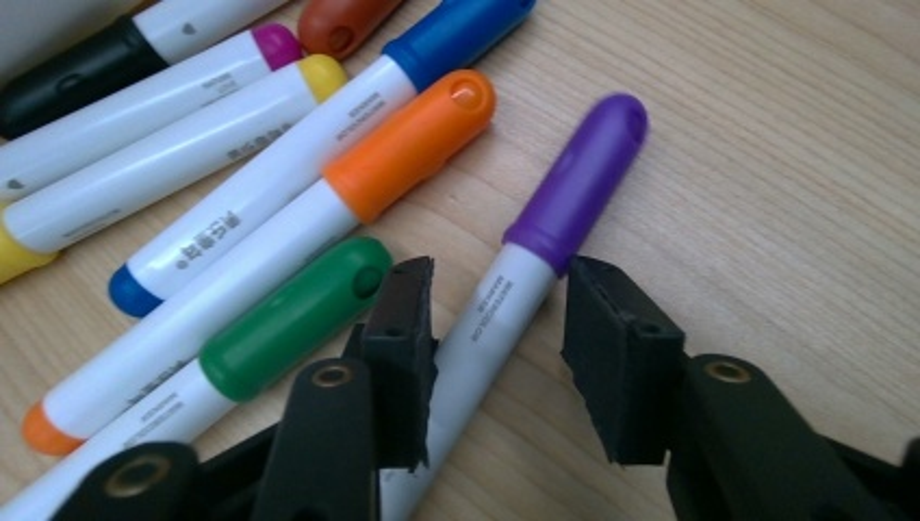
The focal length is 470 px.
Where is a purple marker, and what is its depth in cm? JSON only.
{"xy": [543, 244], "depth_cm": 10.8}
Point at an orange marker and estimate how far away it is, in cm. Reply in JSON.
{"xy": [326, 207], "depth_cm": 11.1}
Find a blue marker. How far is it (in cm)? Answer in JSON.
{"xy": [326, 131], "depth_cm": 11.6}
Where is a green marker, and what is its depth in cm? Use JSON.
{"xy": [287, 320], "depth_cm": 10.3}
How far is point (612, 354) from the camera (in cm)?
7.3
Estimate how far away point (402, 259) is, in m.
0.12
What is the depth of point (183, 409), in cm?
10.1
